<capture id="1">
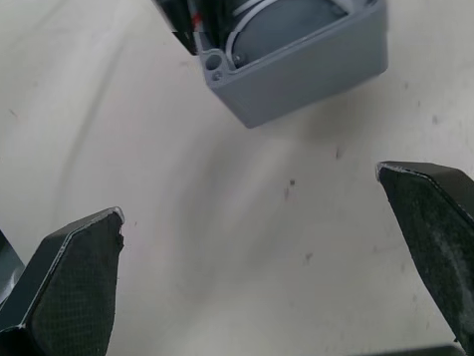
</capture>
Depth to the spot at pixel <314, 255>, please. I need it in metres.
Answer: 0.172 metres.
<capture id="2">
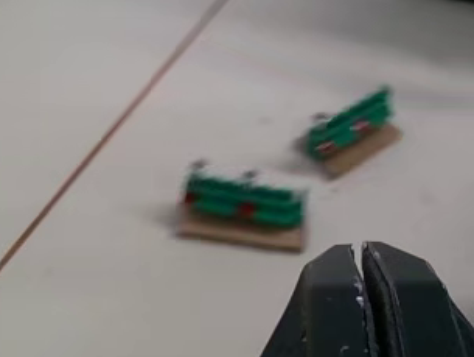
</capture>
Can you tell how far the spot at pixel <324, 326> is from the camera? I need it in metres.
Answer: 0.069 metres.
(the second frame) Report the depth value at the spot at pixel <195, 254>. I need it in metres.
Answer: 0.241 metres.
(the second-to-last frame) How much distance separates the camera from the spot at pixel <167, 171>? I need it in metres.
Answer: 0.205 metres.
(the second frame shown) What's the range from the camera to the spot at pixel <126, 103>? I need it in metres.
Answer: 0.308 metres.
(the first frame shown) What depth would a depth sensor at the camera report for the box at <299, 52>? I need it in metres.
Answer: 0.135 metres.
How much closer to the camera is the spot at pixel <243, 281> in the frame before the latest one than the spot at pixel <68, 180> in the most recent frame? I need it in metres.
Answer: 0.098 metres.
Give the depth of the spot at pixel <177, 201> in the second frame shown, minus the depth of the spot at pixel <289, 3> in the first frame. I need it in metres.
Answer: 0.099 metres.
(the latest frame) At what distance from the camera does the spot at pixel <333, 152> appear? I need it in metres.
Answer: 0.271 metres.
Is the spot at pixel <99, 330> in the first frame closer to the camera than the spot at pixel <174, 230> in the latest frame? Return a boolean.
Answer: True
